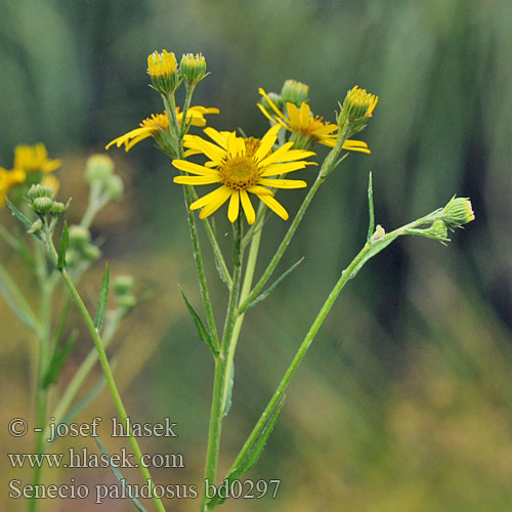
What's the z-distance of the cluster of flower buds at (x=173, y=73) from the camera? Answer in m.
0.242 meters
Estimate depth: the narrow lanceolate leaf at (x=251, y=453). Answer in m.
0.237 meters
How far is the unopened flower bud at (x=356, y=110) from where the picture was taken? Answer in m.
0.247 meters
Give the 3D distance separating the narrow lanceolate leaf at (x=251, y=453) and the unopened flower bud at (x=356, y=110). Answer in m.
0.088 meters
I'd like the distance from the camera to point (x=222, y=143). Answer in m.
0.254 meters
Point (x=315, y=133) is less than 0.42 meters from camera, true?
yep
What's the z-distance of point (x=375, y=243) from the camera? Answer in m.
0.241 meters
